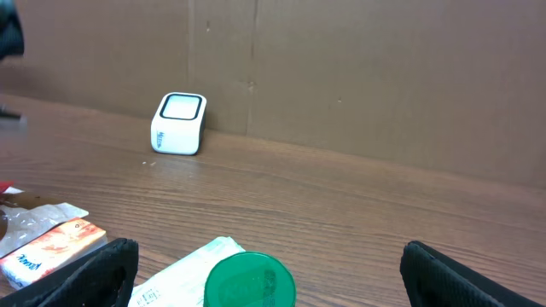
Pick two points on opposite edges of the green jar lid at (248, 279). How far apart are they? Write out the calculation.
Real span: about 6.3 cm
Edges: (207, 279), (293, 279)
Span in pixels = 293 - 207 = 86 px
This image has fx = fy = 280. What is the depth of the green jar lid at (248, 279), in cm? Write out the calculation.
Distance = focal length * real span / span in pixels = 280 * 6.3 / 86 = 20.5 cm
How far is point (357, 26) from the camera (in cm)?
52.5
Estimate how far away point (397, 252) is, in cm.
36.1
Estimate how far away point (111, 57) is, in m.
0.655
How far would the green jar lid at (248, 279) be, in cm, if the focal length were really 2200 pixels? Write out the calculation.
Distance = focal length * real span / span in pixels = 2200 * 6.3 / 86 = 161.2 cm
